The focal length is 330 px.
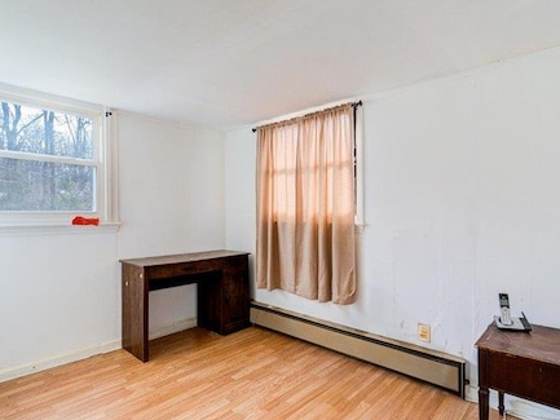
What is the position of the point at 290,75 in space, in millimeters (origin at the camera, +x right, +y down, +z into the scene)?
(89, -944, 2346)

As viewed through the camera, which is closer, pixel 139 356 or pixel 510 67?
pixel 510 67

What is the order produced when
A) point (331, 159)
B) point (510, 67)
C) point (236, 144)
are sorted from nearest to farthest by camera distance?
point (510, 67) → point (331, 159) → point (236, 144)

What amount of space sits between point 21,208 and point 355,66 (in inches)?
108

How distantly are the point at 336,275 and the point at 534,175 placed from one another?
1.62 meters

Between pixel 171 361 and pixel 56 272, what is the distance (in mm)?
1198

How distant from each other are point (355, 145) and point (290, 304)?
5.68 ft

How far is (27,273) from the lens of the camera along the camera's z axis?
107 inches

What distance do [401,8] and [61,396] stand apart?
3.14m

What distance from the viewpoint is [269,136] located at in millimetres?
3471

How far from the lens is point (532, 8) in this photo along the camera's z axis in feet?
4.91

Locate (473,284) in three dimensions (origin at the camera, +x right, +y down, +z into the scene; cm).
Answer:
(133, 51, 211)

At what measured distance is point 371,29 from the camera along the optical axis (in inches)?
68.1

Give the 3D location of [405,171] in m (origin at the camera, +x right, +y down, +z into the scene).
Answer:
(0.99, -0.30, 2.49)

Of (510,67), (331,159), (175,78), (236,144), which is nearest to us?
(510,67)

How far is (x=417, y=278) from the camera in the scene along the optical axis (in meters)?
2.40

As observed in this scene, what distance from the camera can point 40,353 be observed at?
2.76 m

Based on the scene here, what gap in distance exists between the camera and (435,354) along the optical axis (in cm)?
223

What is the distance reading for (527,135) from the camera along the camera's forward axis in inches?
75.3

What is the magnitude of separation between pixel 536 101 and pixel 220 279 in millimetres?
2989

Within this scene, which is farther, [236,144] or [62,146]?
[236,144]

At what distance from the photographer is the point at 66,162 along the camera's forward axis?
2964 mm
